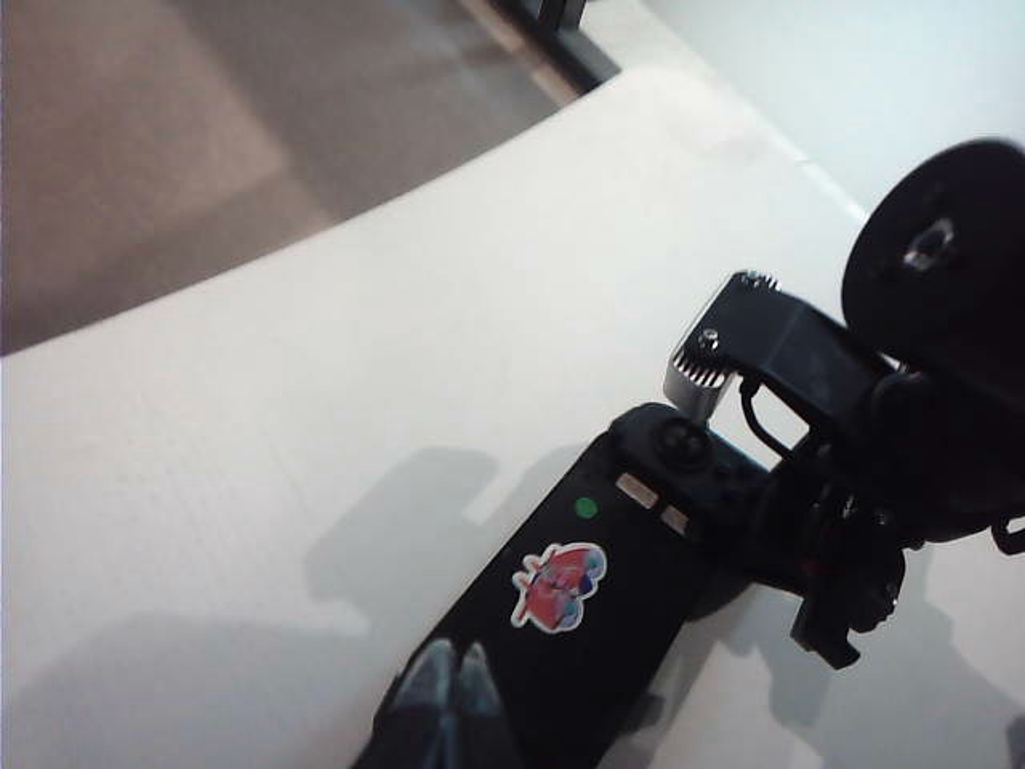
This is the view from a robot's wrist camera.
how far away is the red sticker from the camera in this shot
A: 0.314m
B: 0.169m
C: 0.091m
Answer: A
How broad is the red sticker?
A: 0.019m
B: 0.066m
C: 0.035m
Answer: C
